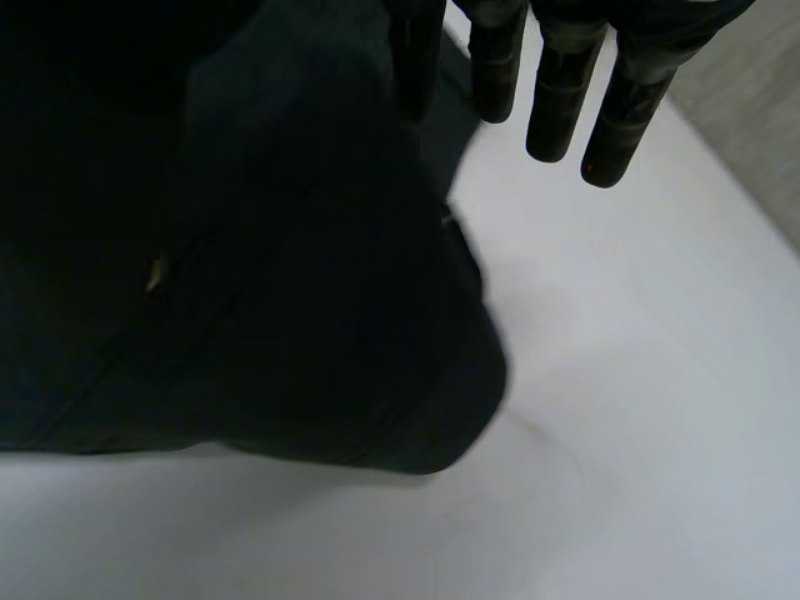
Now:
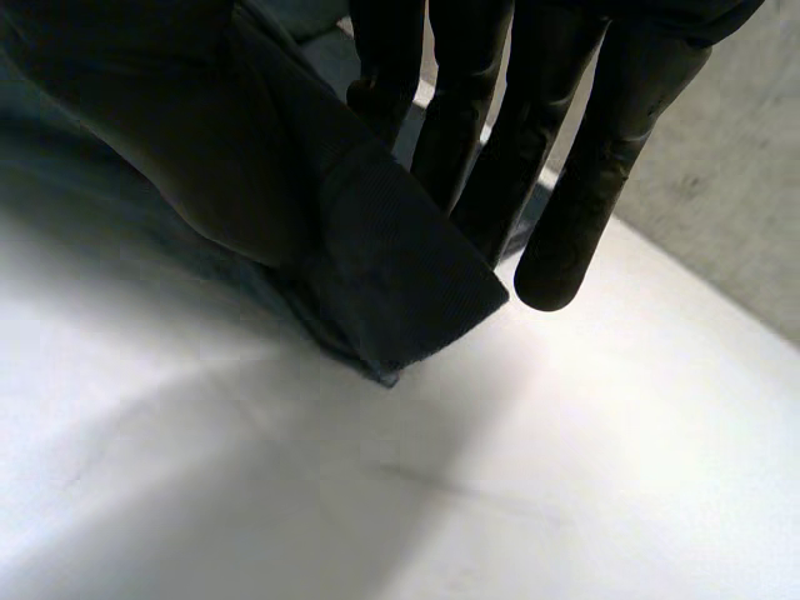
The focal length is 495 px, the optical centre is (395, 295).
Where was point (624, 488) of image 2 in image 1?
[676, 480]
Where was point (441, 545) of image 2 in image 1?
[520, 467]
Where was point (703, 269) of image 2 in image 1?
out of view
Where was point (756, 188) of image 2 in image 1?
out of view
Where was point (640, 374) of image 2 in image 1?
[733, 396]
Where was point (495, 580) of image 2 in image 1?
[551, 503]
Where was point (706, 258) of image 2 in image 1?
out of view
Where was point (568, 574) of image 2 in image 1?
[605, 520]
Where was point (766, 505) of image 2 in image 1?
out of view
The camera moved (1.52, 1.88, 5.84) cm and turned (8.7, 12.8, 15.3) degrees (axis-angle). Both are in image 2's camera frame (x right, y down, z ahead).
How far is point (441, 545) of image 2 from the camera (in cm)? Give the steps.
Same point in image 1: (520, 467)
Lens distortion: small
With the camera's turn undone = (520, 467) rotated by (-8.7, -12.8, -15.3) degrees = (463, 520)
Shift in y = 520 - 545 = -25 px
Pixels from centre = 520 - 295 = 225 px
Depth = (focal length * move down - pixels from centre * move ahead) / shift = (495 * 1.88 - 225 * 5.84) / (-25) = (930.6 - 1314) / (-25) = -383.4 / (-25) = 15.3 cm
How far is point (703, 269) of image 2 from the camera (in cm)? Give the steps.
Same point in image 1: out of view, so can't triangulate
Depth by eye ≈ 55.0 cm
